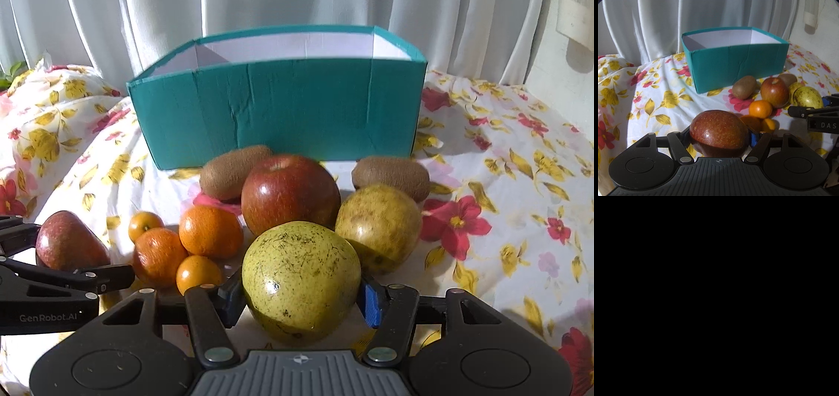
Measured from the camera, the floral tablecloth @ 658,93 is 271 mm away.
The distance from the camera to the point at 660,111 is 231 mm.
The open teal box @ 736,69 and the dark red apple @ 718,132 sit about 190 mm from each other.
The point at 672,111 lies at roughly 227 mm from the camera.
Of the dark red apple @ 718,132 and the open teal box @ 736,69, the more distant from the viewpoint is the open teal box.
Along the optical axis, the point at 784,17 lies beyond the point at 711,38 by 103 mm.
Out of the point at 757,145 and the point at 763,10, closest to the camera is the point at 757,145.
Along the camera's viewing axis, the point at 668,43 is 394 mm out.
